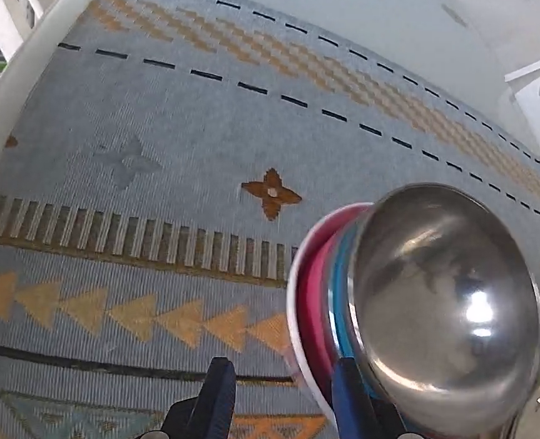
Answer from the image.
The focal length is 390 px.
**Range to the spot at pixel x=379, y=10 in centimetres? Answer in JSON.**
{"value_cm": 53.9}

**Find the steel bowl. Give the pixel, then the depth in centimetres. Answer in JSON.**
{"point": [447, 309], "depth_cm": 17.7}

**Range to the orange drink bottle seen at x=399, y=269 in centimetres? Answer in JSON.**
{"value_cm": null}

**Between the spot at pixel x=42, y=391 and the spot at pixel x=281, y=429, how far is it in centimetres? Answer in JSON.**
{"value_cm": 13.4}

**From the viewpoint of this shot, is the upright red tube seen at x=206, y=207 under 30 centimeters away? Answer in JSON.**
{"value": null}

